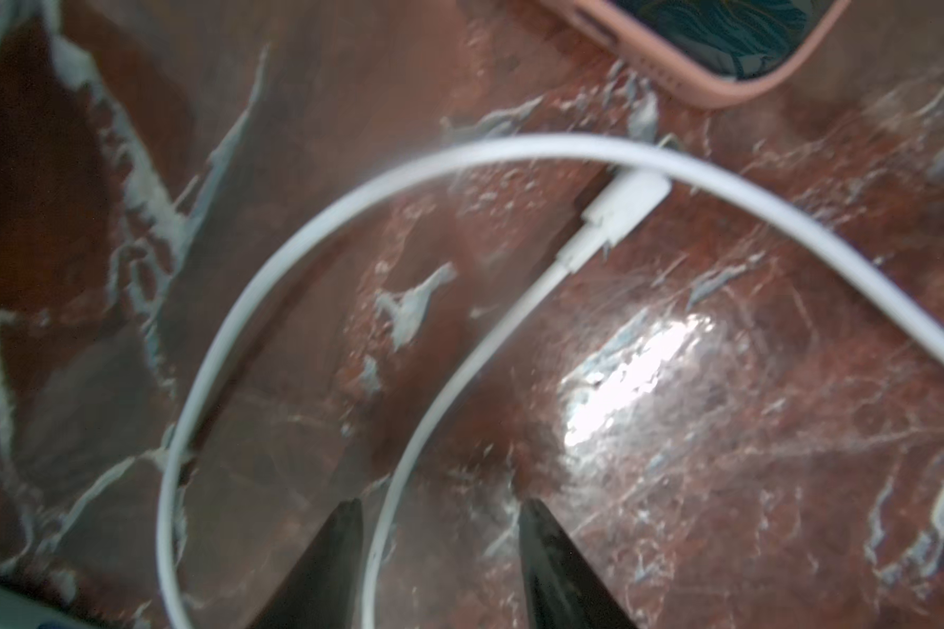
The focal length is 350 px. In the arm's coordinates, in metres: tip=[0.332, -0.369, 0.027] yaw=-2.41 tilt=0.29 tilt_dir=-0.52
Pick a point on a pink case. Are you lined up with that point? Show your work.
Pink case: at (655, 53)
Spot straight below the gripper: (441, 488)
Gap right in the image ≈ 0.043 m
Gap up in the image ≈ 0.101 m
Image right, in the arm's axes = (cos(yaw), sin(yaw)) = (cos(-2.41), sin(-2.41)) = (-0.744, -0.668)
Image up, in the arm's axes = (-sin(yaw), cos(yaw)) = (0.668, -0.744)
Move = gap right · image right + gap up · image up = 0.043 · (-0.744, -0.668) + 0.101 · (0.668, -0.744) = (0.035, -0.104) m
Goal = tip + move = (0.332, -0.369) + (0.035, -0.104) = (0.367, -0.473) m
Distance to move = √(0.035² + (-0.104)²) = 0.110 m
Lined up (within 0.02 m)? 0.110 ≥ 0.02, so no
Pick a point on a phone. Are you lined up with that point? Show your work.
Phone: at (718, 49)
Spot straight below the gripper: (441, 488)
Gap right in the image ≈ 0.055 m
Gap up in the image ≈ 0.101 m
Image right, in the arm's axes = (cos(yaw), sin(yaw)) = (cos(-2.41), sin(-2.41)) = (-0.744, -0.668)
Image up, in the arm's axes = (-sin(yaw), cos(yaw)) = (0.668, -0.744)
Move = gap right · image right + gap up · image up = 0.055 · (-0.744, -0.668) + 0.101 · (0.668, -0.744) = (0.027, -0.112) m
Goal = tip + move = (0.332, -0.369) + (0.027, -0.112) = (0.359, -0.481) m
Distance to move = √(0.027² + (-0.112)²) = 0.115 m
Lined up (within 0.02 m)? 0.115 ≥ 0.02, so no
